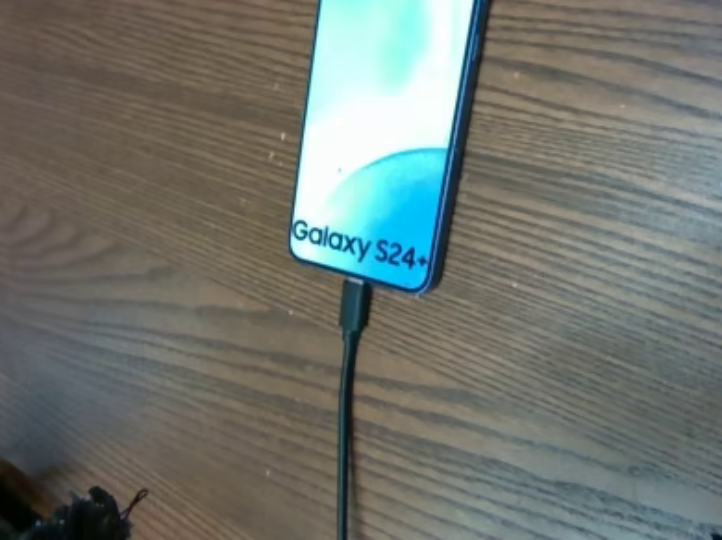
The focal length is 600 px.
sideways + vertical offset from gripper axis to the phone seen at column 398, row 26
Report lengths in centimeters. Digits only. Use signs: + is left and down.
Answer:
1.6, -7.4
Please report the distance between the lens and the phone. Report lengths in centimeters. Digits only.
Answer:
23.0
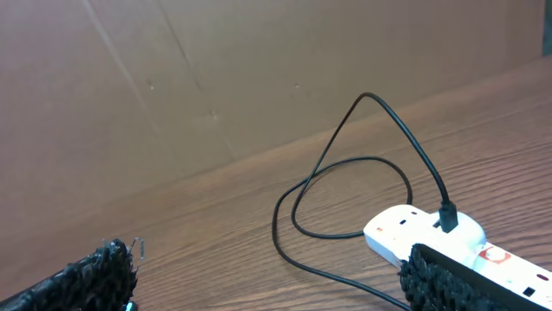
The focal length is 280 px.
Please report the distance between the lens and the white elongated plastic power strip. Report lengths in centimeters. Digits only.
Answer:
28.9
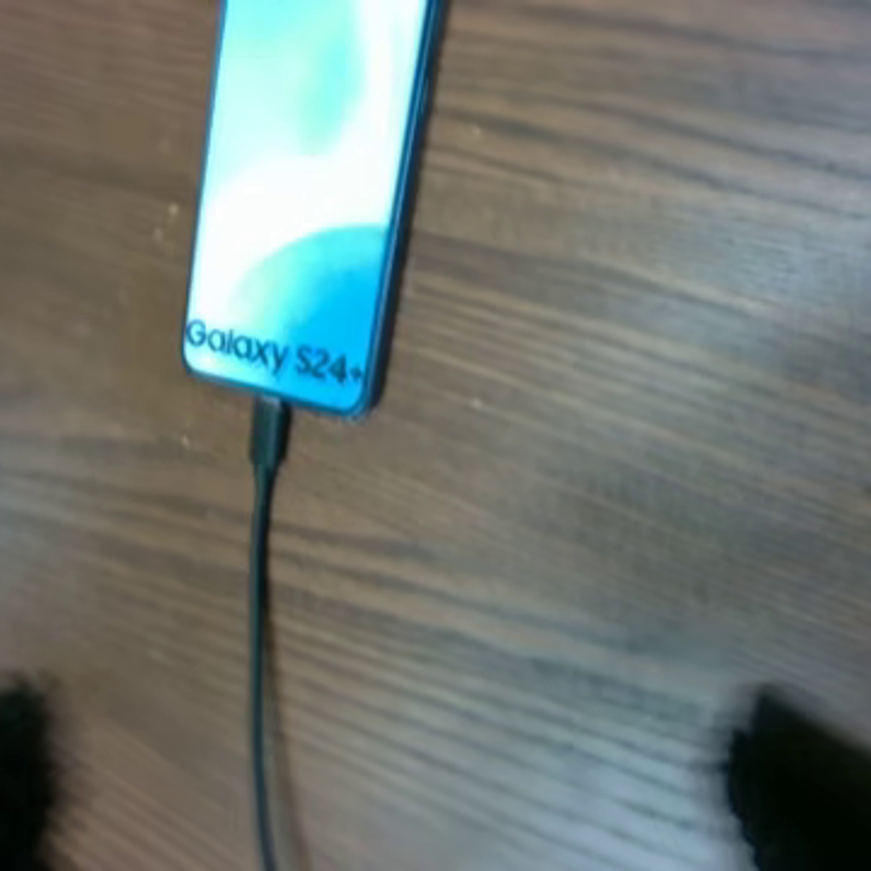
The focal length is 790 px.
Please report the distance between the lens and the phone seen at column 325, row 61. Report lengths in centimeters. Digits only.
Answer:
23.0
